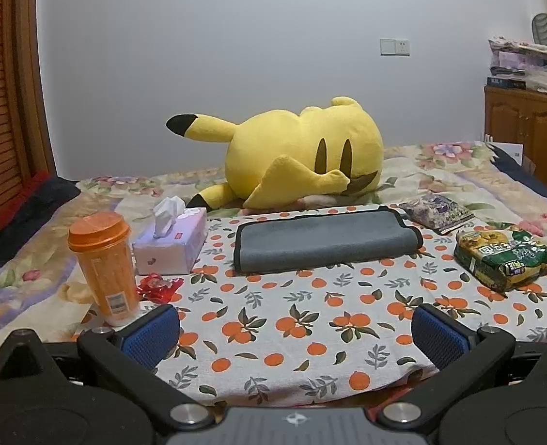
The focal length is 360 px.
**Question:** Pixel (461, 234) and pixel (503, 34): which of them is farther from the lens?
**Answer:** Pixel (503, 34) is further away.

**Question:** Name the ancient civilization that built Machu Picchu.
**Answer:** The Inca

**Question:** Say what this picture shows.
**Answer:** A robot gripper's view of a table covered with a fruit-patterned cloth, holding a dark grey mat, a tissue box, an orange-lidded container, some packages and a large yellow plush toy.

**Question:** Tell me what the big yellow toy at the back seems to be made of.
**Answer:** It seems to be made of soft plush fabric with stuffing inside.

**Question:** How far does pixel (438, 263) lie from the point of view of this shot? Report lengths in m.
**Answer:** Looks like 0.518 m.

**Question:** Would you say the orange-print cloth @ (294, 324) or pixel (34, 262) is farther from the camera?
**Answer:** It's pixel (34, 262).

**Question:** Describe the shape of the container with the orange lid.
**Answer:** It is roughly cylindrical, like a tall round jar.

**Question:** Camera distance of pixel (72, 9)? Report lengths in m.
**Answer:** It's 1.534 m away.

